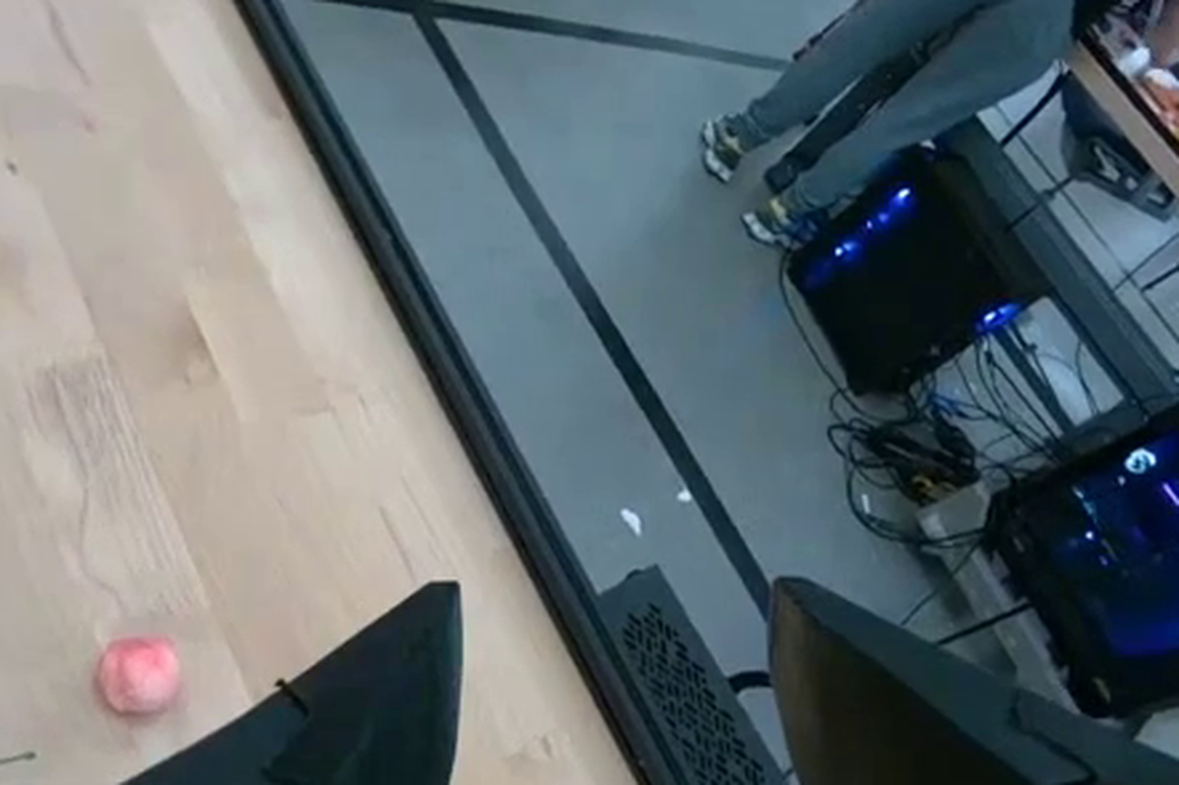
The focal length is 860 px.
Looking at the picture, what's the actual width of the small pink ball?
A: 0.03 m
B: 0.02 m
A

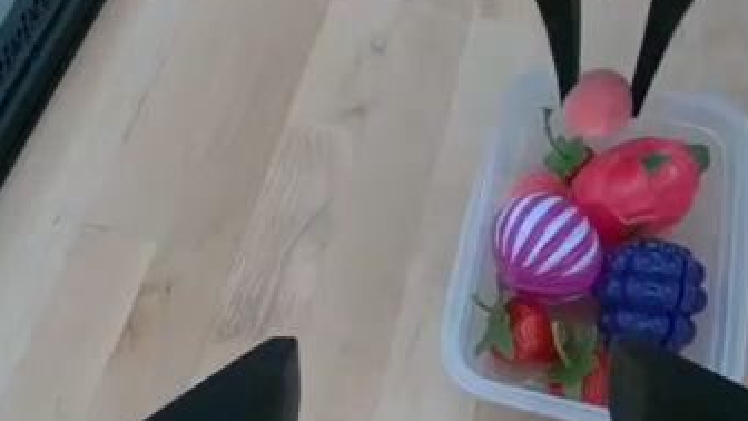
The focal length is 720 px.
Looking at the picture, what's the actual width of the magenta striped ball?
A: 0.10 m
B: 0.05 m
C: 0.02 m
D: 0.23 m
B

